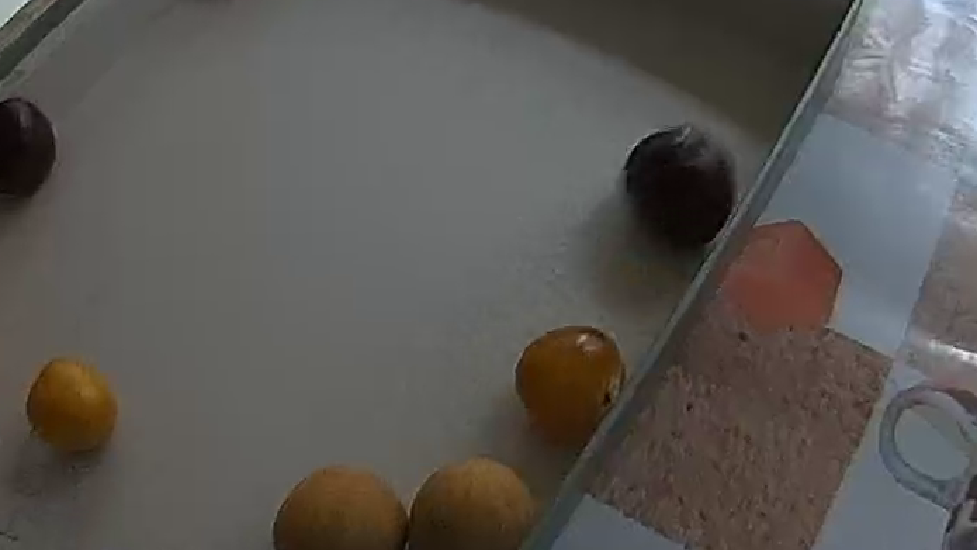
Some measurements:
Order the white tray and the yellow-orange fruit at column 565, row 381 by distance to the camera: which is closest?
the yellow-orange fruit

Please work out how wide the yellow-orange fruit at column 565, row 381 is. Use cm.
approx. 2 cm

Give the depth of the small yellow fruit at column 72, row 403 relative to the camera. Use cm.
approx. 18 cm

